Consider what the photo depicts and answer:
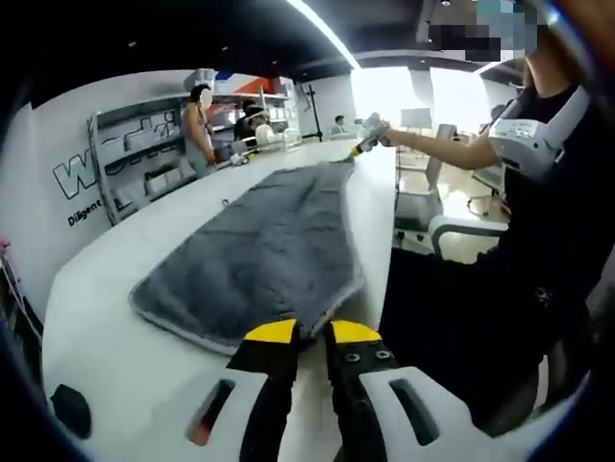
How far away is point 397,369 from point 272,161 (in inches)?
48.45

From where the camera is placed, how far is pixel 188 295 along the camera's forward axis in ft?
0.639

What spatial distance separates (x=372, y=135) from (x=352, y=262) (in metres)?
0.577

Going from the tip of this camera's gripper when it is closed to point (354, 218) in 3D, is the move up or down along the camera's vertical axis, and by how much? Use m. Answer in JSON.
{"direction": "up", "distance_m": 0.072}

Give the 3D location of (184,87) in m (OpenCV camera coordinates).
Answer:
(-1.923, -2.201, 2.075)

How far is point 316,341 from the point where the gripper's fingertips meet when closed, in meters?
0.033

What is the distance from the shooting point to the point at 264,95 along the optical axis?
132.81 inches

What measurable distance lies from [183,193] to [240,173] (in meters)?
0.317

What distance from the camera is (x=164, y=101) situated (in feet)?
5.597

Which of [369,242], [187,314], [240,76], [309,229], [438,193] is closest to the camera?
[187,314]

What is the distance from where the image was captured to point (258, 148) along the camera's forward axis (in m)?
1.449

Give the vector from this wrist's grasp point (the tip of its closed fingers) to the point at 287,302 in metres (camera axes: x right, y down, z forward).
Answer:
(-0.018, 0.012, 0.047)

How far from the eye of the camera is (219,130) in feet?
8.958

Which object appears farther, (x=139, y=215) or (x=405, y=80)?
(x=405, y=80)

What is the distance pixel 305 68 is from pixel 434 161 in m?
5.252

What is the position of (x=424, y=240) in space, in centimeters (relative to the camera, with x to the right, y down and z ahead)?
(90.2, 6.7, 145.3)

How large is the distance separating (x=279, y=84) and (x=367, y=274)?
18.748 feet

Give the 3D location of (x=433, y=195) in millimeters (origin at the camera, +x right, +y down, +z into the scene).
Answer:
(599, -175, 858)

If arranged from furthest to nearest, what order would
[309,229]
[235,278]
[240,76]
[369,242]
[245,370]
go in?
[240,76]
[309,229]
[369,242]
[235,278]
[245,370]

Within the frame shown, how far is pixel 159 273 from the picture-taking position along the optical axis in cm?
23.7

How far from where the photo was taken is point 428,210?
894mm

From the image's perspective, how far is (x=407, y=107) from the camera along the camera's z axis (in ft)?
14.349

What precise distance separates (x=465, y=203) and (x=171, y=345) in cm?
280.3

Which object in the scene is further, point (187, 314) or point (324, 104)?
point (324, 104)

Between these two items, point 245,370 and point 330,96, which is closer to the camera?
point 245,370

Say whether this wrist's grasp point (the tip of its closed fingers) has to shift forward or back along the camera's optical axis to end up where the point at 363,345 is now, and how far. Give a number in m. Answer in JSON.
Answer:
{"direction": "back", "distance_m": 0.042}

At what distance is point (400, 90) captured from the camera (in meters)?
4.240
